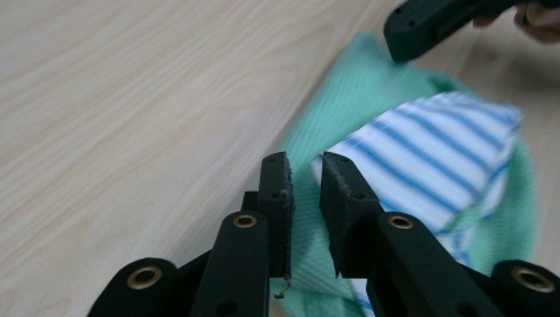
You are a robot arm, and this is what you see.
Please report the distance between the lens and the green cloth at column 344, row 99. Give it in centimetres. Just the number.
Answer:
14.9
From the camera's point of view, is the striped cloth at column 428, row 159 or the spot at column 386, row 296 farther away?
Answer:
striped cloth at column 428, row 159
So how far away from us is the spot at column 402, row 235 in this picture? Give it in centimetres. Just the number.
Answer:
6.5
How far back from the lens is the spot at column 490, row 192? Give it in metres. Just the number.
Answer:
0.145
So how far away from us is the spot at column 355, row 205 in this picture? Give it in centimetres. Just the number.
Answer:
7.4
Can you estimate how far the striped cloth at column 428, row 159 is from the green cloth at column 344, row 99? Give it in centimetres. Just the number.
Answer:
5.2
